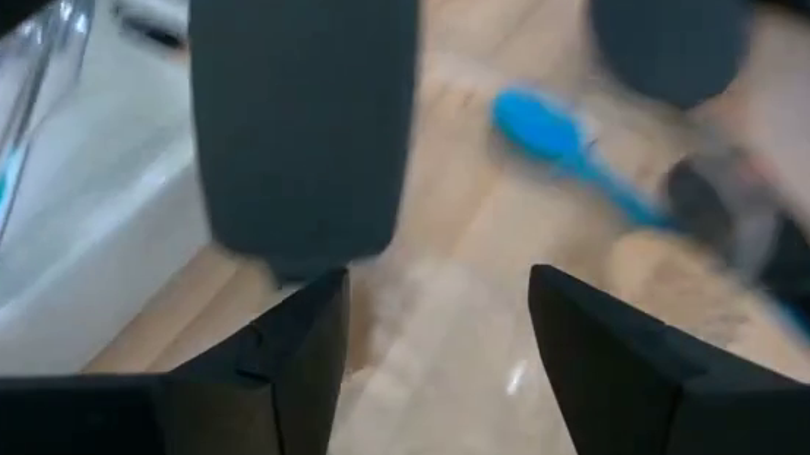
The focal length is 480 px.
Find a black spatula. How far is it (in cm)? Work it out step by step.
Location: (303, 100)
Endpoints: (193, 109), (411, 109)
Apparent span = 411 − 193 = 218 px
Actual span ≈ 7.0 cm
Depth = focal length × actual span / apparent span = 480 × 7.0 / 218 = 15.4 cm
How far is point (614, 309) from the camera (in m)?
0.081
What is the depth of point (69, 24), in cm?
20.0
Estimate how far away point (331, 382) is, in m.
0.086
